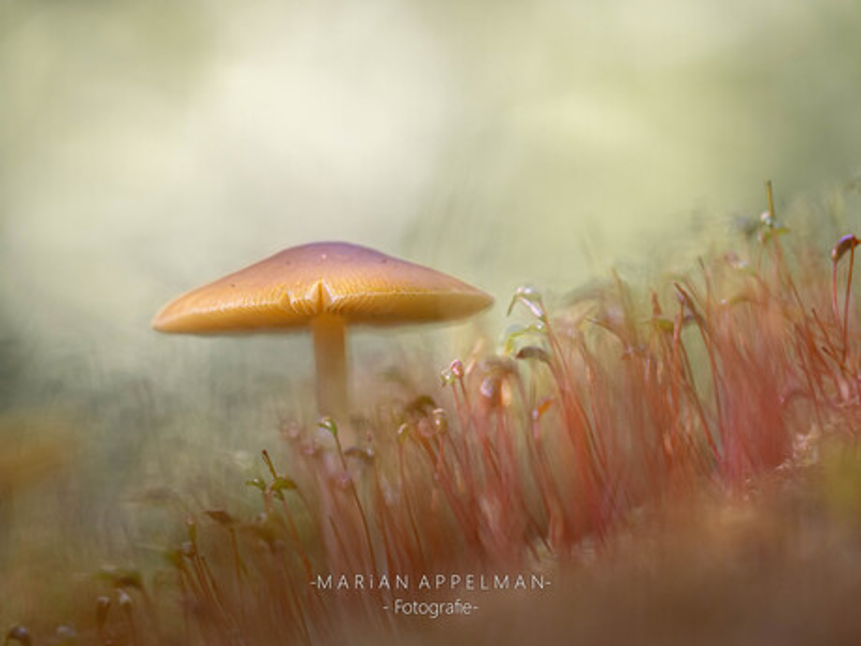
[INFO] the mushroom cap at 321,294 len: 0.024 metres
